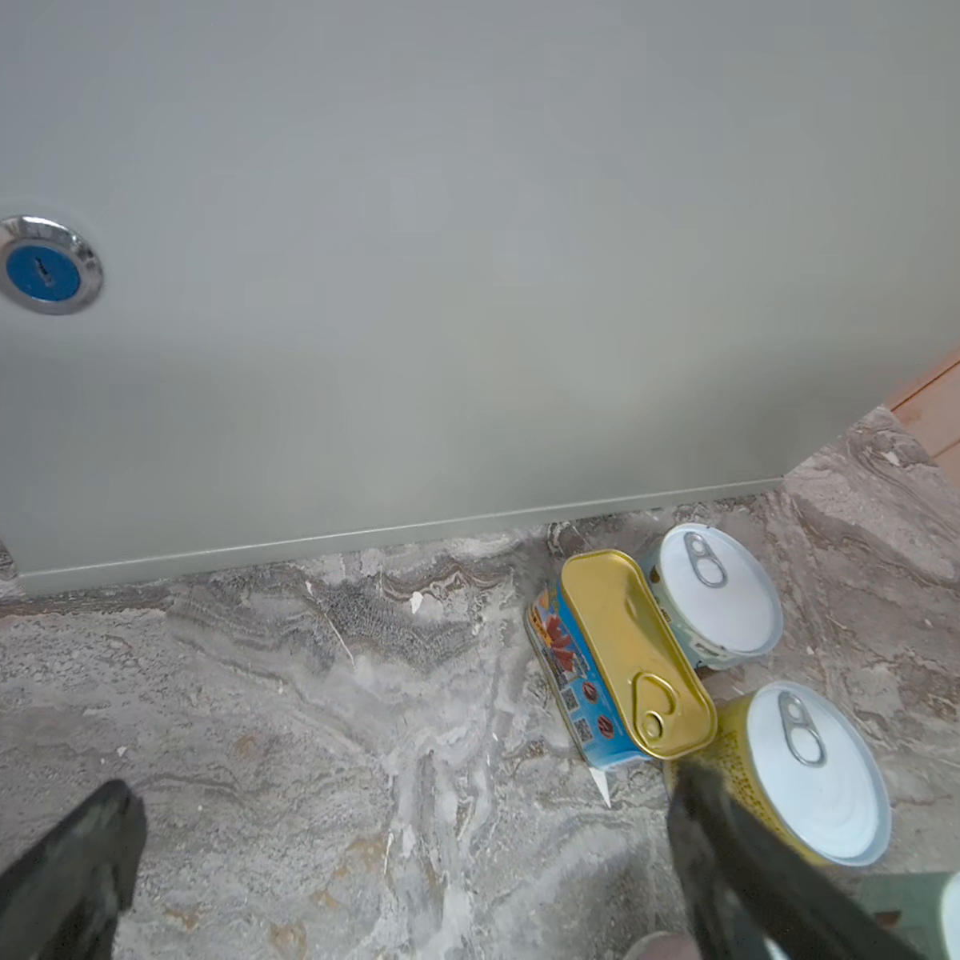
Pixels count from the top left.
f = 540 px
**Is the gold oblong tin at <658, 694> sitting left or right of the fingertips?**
right

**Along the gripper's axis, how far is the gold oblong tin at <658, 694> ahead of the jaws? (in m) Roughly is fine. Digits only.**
0.14

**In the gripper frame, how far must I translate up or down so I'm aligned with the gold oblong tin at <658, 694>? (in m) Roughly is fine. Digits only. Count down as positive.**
0.12

